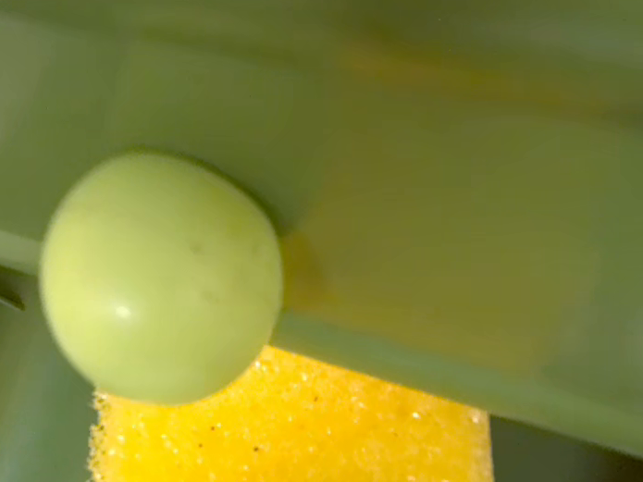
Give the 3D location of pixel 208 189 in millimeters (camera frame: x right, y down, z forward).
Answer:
(-11, -4, 60)

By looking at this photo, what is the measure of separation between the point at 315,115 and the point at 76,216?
24 millimetres

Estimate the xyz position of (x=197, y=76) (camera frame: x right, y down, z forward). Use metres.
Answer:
(-0.010, -0.012, 0.054)

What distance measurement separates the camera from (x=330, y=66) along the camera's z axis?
0.165 feet

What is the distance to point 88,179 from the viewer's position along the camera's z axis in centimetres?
6.0

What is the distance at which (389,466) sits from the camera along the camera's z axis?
8.5 cm

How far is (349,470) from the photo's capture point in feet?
0.28

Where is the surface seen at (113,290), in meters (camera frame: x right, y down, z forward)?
(-0.019, 0.004, 0.055)

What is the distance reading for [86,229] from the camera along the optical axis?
56 mm

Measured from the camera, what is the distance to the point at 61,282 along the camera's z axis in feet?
0.19

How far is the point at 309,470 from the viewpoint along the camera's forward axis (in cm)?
8.4

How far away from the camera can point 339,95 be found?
52mm

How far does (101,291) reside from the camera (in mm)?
56
